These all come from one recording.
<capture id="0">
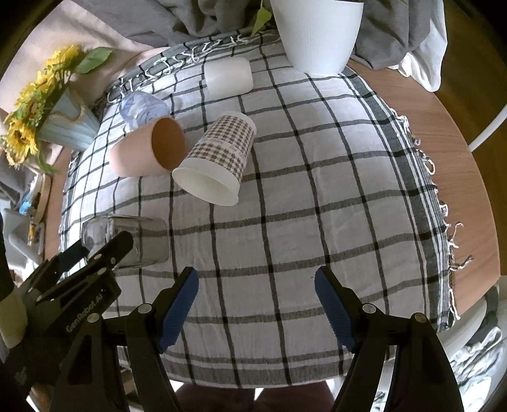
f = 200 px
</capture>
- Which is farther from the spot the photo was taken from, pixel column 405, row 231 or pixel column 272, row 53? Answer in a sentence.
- Of the two, pixel column 405, row 231 and pixel column 272, row 53, the farther is pixel column 272, row 53.
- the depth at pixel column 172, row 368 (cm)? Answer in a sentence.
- The depth of pixel column 172, row 368 is 18.2 centimeters.
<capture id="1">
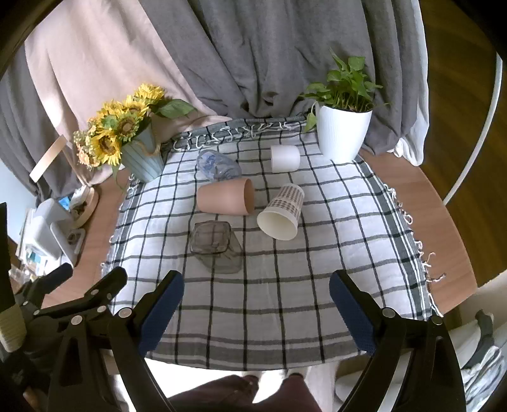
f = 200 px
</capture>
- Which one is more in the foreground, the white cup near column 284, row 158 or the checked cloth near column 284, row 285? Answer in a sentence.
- The nearer to the camera, of the white cup near column 284, row 158 and the checked cloth near column 284, row 285, is the checked cloth.
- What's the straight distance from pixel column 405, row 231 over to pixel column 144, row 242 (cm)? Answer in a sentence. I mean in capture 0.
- The straight-line distance between pixel column 405, row 231 and pixel column 144, row 242 is 29.1 centimeters.
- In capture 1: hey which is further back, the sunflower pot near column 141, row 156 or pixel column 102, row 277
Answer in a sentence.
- Between the sunflower pot near column 141, row 156 and pixel column 102, row 277, the greater distance from the camera belongs to the sunflower pot near column 141, row 156.
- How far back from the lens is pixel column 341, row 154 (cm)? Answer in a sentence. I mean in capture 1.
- The distance between the lens and pixel column 341, row 154 is 43.9 centimeters.
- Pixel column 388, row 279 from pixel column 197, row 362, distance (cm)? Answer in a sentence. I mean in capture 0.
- A string stretched from pixel column 388, row 279 to pixel column 197, row 362 would measure 24.1 centimeters.
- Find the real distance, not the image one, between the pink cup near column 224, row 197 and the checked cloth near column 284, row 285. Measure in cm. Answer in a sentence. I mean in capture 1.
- The distance separating the pink cup near column 224, row 197 and the checked cloth near column 284, row 285 is roughly 19.3 centimeters.
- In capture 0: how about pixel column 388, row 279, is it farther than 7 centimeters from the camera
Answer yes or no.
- Yes
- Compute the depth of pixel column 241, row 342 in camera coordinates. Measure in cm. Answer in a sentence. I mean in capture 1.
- Pixel column 241, row 342 lies at roughly 26.1 centimeters from the camera.
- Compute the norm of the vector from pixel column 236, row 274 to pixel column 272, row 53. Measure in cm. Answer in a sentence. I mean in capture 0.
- In the real scene, pixel column 236, row 274 and pixel column 272, row 53 are separated by 40.0 centimeters, point to point.
